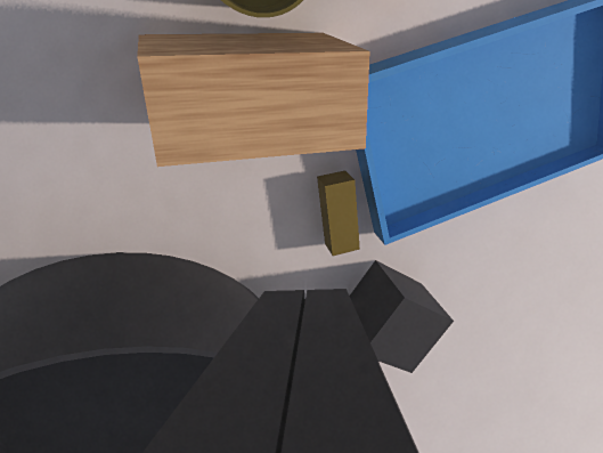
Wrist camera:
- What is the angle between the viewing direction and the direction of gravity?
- Approx. 30 degrees
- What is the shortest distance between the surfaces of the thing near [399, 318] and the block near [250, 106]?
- Approx. 4.4 inches
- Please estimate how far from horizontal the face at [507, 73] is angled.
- Approx. 0 degrees
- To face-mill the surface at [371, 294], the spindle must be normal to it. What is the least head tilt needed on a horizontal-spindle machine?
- Approx. 0 degrees
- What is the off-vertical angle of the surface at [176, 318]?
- Approx. 6 degrees
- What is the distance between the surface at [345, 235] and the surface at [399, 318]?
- Approx. 2.5 inches
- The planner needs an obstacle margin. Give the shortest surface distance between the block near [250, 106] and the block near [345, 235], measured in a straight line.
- Approx. 1.5 inches
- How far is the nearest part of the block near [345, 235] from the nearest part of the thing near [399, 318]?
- Approx. 1.1 inches
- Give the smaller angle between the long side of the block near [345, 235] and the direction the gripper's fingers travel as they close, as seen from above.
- Approx. 87 degrees
